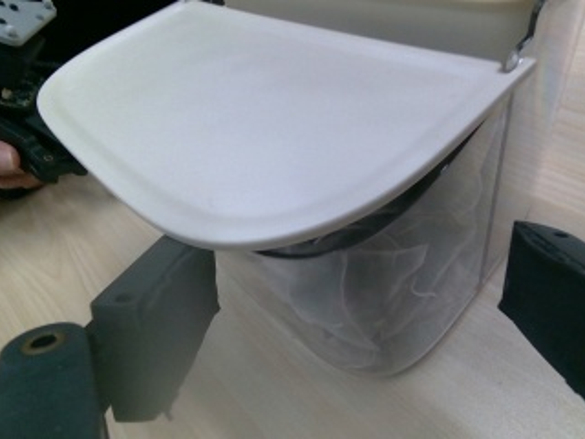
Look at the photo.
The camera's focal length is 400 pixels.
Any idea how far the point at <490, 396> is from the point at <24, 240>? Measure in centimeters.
Around 34 cm, point to point.
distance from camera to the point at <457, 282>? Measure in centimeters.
Its depth is about 15 cm.
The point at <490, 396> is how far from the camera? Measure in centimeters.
Roughly 16 cm.
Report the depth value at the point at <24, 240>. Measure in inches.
I'd say 13 in.
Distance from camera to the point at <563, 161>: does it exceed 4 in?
yes
